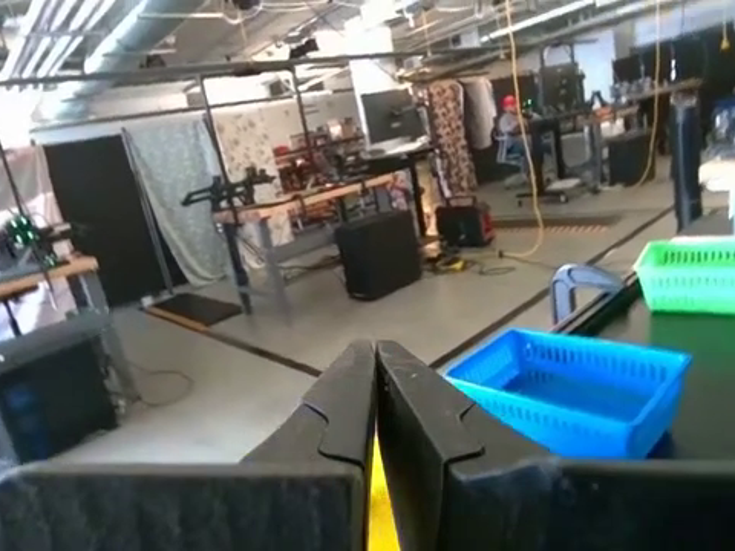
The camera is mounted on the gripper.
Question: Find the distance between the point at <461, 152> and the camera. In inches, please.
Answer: 204.5

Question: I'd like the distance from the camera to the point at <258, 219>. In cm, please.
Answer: 367.8

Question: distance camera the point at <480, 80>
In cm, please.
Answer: 522.3

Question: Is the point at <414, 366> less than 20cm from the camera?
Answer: yes

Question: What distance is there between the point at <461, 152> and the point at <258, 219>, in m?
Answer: 2.490

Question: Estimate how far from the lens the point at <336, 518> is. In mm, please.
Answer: 35

